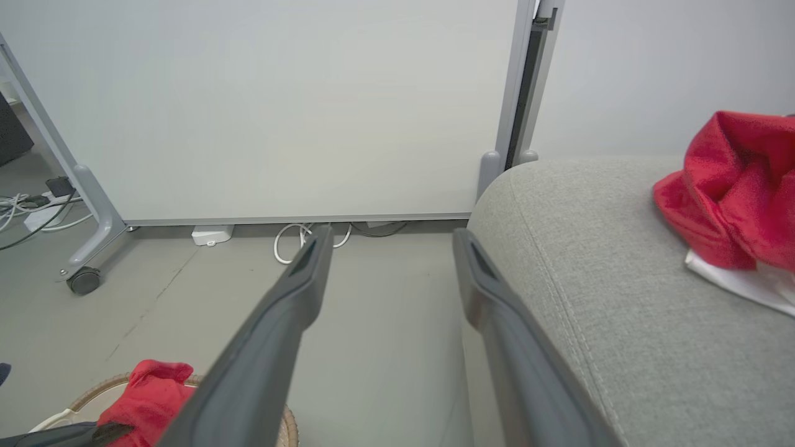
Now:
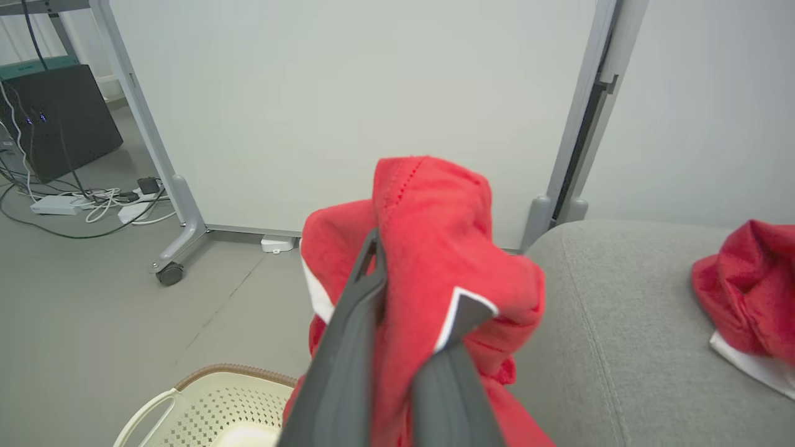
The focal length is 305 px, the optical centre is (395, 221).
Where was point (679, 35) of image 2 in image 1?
out of view
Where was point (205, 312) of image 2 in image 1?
[127, 319]
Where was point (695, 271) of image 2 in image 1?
[657, 189]
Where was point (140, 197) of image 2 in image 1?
[51, 201]
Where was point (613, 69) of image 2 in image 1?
[551, 3]
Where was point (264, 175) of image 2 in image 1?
[181, 154]
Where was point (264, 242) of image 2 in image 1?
[196, 234]
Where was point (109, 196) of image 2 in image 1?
[13, 203]
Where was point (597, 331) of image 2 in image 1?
[555, 269]
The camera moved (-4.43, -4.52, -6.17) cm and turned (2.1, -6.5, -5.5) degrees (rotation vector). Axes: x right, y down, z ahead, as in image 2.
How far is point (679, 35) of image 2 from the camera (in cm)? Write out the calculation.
Same point in image 1: out of view, so can't triangulate
Depth by eye: about 47.5 cm
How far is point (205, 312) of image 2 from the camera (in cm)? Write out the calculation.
Same point in image 1: (127, 319)
Lens distortion: too large to triangulate
Depth by eye: about 73.3 cm
